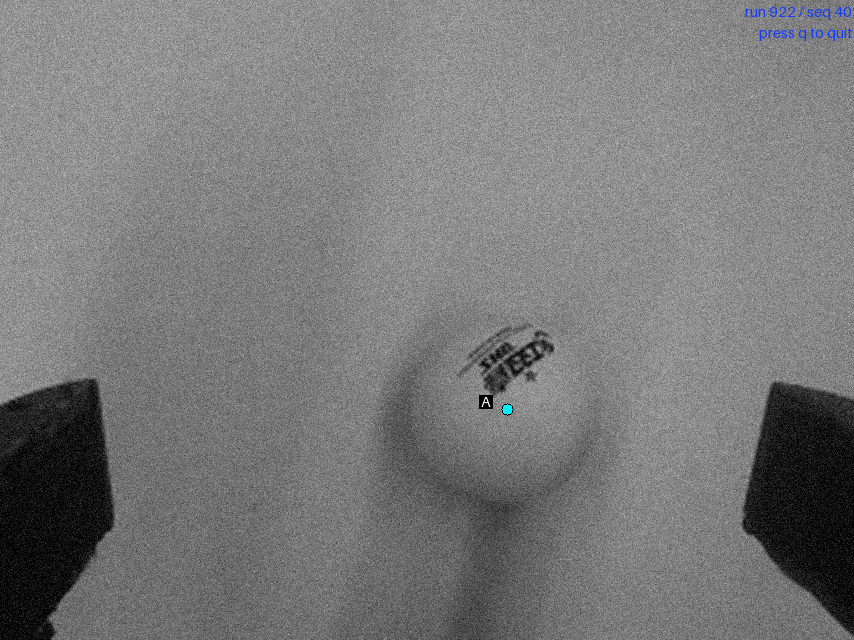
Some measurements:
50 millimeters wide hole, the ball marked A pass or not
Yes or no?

Yes.

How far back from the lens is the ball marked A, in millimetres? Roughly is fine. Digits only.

126

